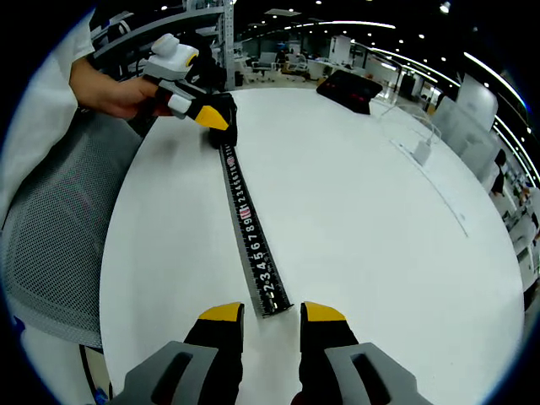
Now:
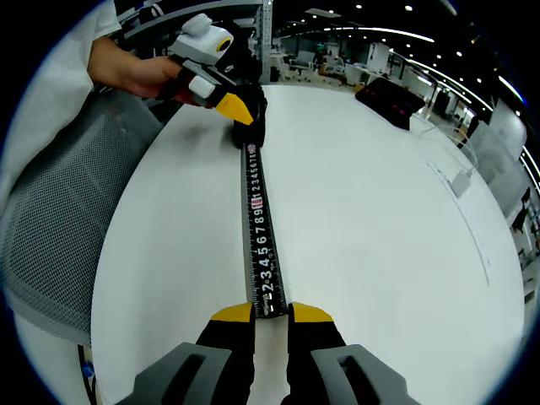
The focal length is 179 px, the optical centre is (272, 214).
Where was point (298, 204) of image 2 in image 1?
[275, 189]
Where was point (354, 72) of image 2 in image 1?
[317, 67]
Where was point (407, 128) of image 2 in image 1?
[368, 113]
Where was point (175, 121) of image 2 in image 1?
[154, 132]
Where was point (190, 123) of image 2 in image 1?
[168, 133]
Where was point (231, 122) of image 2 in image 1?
[207, 129]
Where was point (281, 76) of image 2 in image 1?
[245, 79]
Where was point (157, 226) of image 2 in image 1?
[154, 227]
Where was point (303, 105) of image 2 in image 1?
[269, 105]
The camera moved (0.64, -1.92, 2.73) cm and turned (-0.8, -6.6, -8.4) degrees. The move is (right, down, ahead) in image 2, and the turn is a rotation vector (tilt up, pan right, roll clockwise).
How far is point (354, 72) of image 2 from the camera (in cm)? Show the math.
Same point in image 1: (317, 67)
Lens distortion: too large to triangulate
Estimated depth ≈ 291.0 cm
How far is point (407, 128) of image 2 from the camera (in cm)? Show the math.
Same point in image 1: (368, 113)
Lens distortion: too large to triangulate
Estimated depth ≈ 35.6 cm
